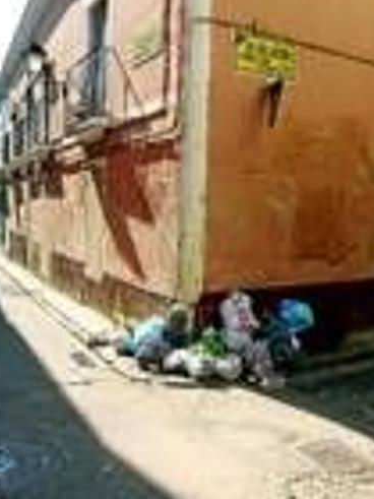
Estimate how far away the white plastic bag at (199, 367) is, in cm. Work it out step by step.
Endpoints: (185, 365), (213, 365)
True size ≈ 28.5 cm
Size in pixels = 213 - 185 = 28 px
Focal length ≈ 830 px
Distance = focal length × true size / size in pixels = 830 × 28.5 / 28 = 844.8 cm
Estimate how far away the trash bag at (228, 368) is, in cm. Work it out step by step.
Endpoints: (213, 366), (243, 366)
True size ≈ 29.4 cm
Size in pixels = 243 - 213 = 30 px
Distance = focal length × true size / size in pixels = 830 × 29.4 / 30 = 813.4 cm
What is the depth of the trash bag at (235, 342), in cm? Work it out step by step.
Endpoints: (224, 340), (252, 340)
True size ≈ 30.0 cm
Size in pixels = 252 - 224 = 28 px
Distance = focal length × true size / size in pixels = 830 × 30.0 / 28 = 889.3 cm
